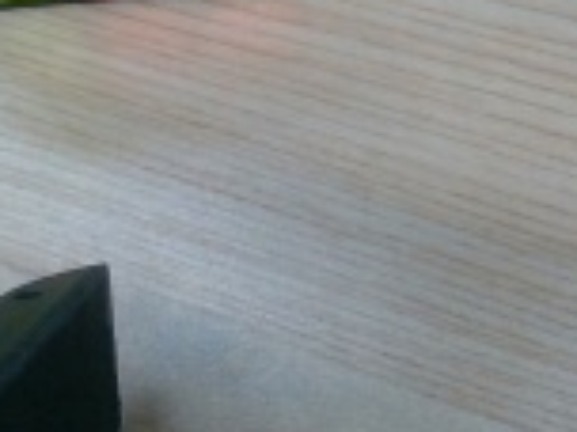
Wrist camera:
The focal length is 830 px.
### Depth estimate for the surface at (47, 312), please. [m] Answer in a sentence.
Measured from the camera, the surface at (47, 312) is 0.077 meters away.

### Tell me the distance from the camera to the surface at (127, 70). [m] Answer in a sentence.
Looking through the camera, the surface at (127, 70) is about 0.134 meters away.

### Need the camera-distance difference: the surface at (362, 70) minus the surface at (297, 354). [m] Answer in a sentence.
Taking the surface at (297, 354) as the reference, the surface at (362, 70) is farther away by 0.025 meters.

### Say how far the surface at (370, 430) is from the surface at (381, 28). [m] Answer in a sentence.
Measured in 3D, the distance from the surface at (370, 430) to the surface at (381, 28) is 0.068 meters.

### For this image, is the camera closer to the surface at (370, 430) or not, when compared with the surface at (381, 28)?
Yep

### Give me the depth of the surface at (332, 407). [m] Answer in a sentence.
Along the camera's viewing axis, the surface at (332, 407) is 0.102 meters out.

